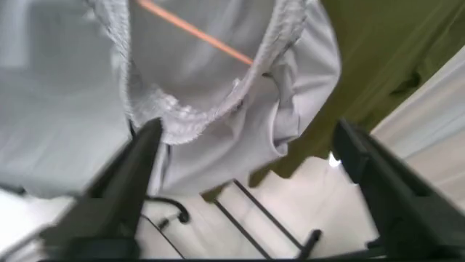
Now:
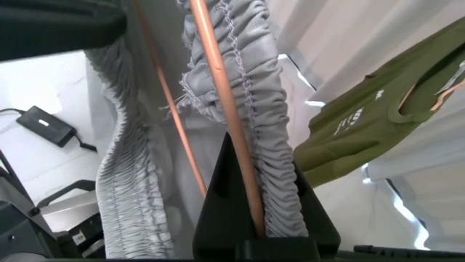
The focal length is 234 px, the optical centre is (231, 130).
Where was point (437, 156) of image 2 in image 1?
[418, 141]
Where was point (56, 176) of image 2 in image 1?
[17, 229]
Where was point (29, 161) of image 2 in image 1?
out of view
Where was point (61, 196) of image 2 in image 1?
[22, 248]
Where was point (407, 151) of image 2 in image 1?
[389, 144]
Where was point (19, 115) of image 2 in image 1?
out of view
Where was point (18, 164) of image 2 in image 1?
out of view
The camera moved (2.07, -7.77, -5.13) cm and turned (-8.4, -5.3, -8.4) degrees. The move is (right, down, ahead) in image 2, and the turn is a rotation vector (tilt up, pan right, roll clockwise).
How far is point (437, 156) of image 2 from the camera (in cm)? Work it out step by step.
Same point in image 1: (418, 141)
Lens distortion: too large to triangulate
Depth by eye: about 100.8 cm
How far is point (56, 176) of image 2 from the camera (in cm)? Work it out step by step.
Same point in image 1: (17, 229)
Lens distortion: too large to triangulate
Depth by eye: about 96.6 cm
